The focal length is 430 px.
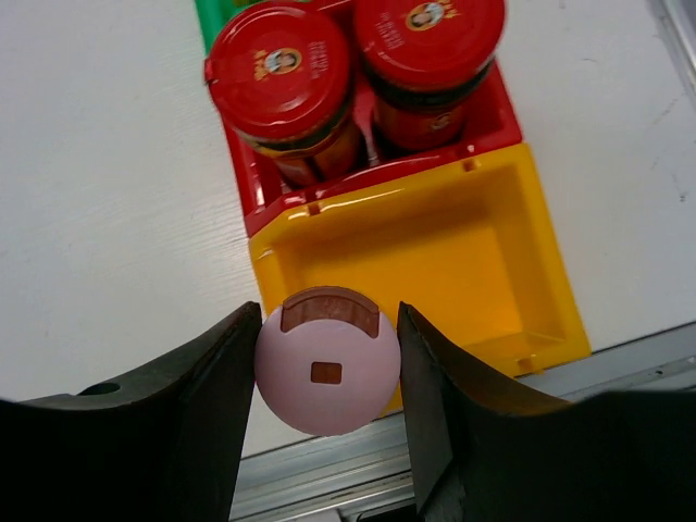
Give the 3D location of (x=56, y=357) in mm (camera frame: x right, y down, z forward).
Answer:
(-231, 71, 333)

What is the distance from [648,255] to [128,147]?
40.1 centimetres

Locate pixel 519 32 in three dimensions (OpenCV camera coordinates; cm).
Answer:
(12.9, -17.7, 31.7)

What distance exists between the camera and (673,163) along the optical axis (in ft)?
0.976

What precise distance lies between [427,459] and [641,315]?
0.877ft

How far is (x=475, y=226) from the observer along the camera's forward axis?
0.305 metres

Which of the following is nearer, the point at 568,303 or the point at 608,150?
the point at 568,303

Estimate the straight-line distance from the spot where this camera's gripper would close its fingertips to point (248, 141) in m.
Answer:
0.102

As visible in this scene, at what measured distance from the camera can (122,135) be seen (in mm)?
344

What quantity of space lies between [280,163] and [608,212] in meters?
0.232

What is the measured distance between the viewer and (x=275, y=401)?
0.415 ft

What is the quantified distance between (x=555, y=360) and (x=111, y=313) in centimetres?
31.4

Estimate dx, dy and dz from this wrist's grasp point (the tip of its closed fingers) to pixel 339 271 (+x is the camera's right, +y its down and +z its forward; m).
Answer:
(0.000, -0.014, 0.162)

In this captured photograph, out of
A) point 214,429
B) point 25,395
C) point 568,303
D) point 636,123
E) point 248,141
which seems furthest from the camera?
point 25,395

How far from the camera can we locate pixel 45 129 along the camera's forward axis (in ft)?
1.154

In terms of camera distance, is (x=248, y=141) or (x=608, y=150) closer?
(x=248, y=141)

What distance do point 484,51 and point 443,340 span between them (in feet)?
0.448

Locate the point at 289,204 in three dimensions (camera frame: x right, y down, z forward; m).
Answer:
(-0.034, -0.036, 0.245)

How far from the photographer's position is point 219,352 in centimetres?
10.2

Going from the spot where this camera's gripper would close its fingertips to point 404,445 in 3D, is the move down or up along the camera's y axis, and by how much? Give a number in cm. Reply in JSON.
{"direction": "down", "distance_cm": 10.9}

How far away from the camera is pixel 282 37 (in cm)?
18.9

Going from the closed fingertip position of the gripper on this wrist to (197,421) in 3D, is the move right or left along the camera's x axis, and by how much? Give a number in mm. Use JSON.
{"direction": "left", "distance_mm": 25}

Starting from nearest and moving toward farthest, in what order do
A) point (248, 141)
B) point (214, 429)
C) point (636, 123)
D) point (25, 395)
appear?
point (214, 429) < point (248, 141) < point (636, 123) < point (25, 395)

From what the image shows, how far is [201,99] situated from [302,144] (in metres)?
0.184

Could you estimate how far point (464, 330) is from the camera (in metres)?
0.299

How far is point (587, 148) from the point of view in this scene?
305mm

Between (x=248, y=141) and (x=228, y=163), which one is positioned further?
(x=228, y=163)
